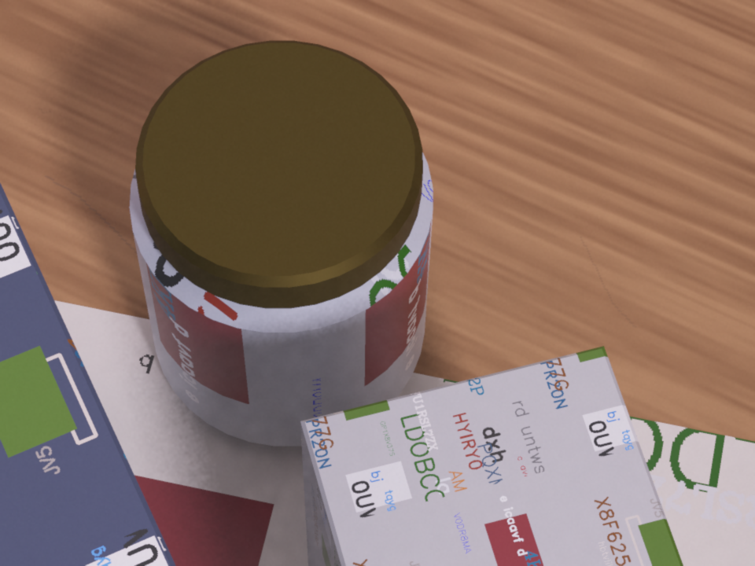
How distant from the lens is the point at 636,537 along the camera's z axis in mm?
422

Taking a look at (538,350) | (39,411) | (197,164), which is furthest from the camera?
(538,350)

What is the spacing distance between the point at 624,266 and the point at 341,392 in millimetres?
105

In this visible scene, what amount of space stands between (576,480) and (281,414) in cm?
14.4

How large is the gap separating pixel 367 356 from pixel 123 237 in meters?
0.106

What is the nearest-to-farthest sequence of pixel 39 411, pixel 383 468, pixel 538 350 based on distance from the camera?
pixel 39 411 < pixel 383 468 < pixel 538 350

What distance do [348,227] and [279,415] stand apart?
7.4 centimetres

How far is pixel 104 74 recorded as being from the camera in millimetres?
638

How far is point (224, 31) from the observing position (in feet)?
2.116

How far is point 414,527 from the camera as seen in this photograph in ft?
1.387

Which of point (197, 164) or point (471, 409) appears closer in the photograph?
point (471, 409)

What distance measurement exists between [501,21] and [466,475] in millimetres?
251

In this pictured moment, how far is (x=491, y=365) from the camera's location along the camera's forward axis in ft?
1.948

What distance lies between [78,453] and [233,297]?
174 mm

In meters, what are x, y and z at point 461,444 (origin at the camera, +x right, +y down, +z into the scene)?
(0.017, 0.033, 0.431)

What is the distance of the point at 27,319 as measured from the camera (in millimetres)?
344

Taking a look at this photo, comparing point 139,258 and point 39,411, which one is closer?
point 39,411

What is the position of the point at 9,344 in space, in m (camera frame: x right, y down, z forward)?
(-0.060, 0.010, 0.342)

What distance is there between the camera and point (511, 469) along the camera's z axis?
0.429 m

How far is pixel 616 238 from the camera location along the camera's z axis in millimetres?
613

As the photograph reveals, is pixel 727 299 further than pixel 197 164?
Yes

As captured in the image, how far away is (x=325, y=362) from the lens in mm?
531

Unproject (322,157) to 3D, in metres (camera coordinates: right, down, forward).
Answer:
(-0.013, -0.030, 0.512)
